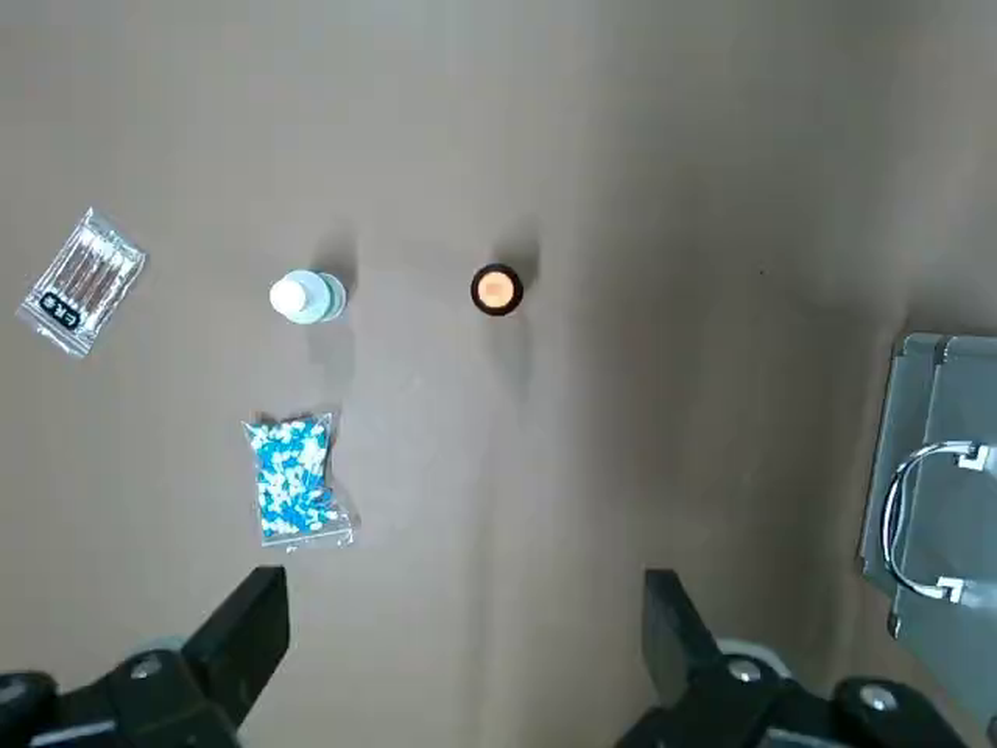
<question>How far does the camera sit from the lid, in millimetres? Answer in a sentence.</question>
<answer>The distance between the lens and the lid is 451 mm.</answer>
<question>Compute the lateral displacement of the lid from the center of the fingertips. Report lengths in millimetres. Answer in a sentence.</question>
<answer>The side offset from the fingertips to the lid works out to 330 mm right.</answer>
